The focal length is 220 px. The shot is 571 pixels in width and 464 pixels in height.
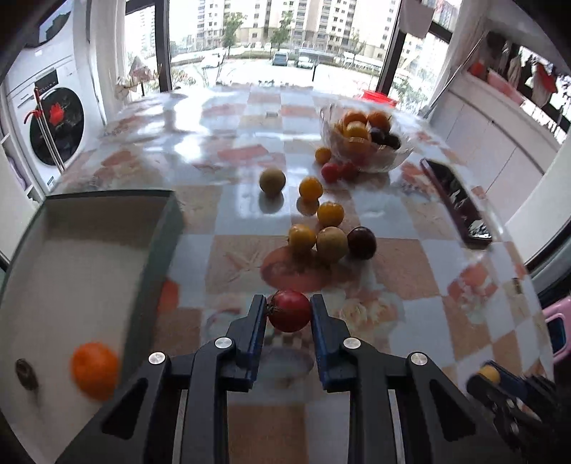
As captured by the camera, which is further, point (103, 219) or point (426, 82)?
point (426, 82)

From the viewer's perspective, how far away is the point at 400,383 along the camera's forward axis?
0.057 meters

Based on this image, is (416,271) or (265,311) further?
(416,271)

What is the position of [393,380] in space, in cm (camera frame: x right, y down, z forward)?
(3.8, 5.1, 5.7)

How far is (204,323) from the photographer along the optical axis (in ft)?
0.425

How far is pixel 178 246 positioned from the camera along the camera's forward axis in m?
0.164

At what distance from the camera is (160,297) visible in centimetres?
13.6

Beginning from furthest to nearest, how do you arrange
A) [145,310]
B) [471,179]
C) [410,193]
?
[471,179]
[410,193]
[145,310]

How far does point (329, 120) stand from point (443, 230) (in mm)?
196

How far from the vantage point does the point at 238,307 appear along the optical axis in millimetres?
140

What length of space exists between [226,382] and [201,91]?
0.538 m

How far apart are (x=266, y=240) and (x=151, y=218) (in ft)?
0.340

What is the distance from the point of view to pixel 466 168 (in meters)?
0.324

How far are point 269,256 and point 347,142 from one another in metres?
0.146

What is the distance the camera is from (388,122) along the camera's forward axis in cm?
24.9

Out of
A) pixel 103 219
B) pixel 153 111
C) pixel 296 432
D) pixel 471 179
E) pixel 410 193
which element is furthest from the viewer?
pixel 153 111

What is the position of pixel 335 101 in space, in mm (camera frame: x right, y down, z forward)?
(106, -283, 408)

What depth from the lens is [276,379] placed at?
0.368 ft

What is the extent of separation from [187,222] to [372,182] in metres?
0.202

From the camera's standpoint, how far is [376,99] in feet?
4.040

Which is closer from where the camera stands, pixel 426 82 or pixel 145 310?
pixel 145 310

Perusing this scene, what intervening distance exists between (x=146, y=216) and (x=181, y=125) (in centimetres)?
20.7

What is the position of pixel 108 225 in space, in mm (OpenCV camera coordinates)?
(-171, -9, 164)
